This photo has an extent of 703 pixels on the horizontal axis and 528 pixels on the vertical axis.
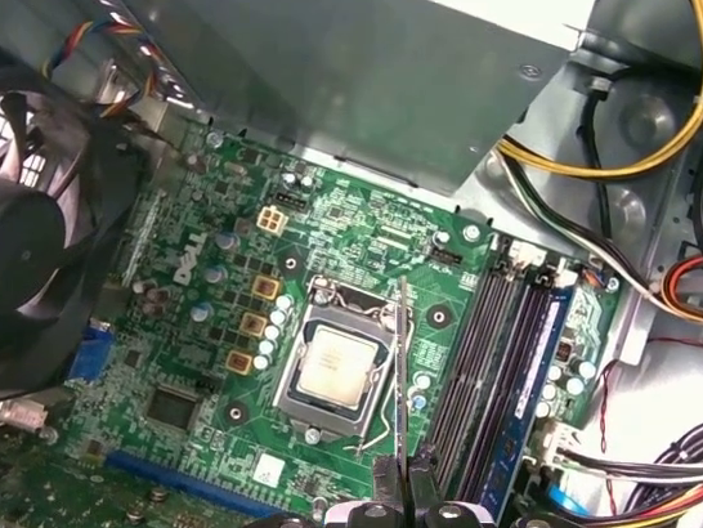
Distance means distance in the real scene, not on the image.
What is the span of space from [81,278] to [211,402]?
85 millimetres

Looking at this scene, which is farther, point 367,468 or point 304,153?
point 304,153

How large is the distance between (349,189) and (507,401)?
0.12m

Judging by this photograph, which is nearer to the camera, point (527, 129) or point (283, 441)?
point (283, 441)

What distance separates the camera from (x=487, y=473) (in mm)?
228

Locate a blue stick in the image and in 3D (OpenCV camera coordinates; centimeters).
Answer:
(543, 347), at (8.4, 3.6, 21.9)

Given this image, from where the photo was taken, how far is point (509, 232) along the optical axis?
256 millimetres

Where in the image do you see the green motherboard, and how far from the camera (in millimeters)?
(195, 347), 244 millimeters

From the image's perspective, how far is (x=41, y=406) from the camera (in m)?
0.22

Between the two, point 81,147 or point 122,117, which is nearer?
point 81,147

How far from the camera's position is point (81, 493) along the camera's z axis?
7.75 inches

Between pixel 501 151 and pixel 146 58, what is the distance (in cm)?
15.7

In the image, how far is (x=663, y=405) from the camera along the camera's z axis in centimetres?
25.3

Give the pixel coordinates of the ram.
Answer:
(403,361)

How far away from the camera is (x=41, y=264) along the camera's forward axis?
159 mm

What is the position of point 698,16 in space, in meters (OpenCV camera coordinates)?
(0.125, -0.089, 0.179)

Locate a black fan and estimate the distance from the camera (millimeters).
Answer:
(13, 245), 144 millimeters

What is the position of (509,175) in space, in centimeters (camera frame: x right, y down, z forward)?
(7.4, -4.2, 23.9)

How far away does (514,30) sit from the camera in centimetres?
10.7

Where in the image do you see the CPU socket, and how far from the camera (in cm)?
[328, 366], 23.6 cm

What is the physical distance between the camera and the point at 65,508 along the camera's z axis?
7.24 inches

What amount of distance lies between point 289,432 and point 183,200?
0.401 feet
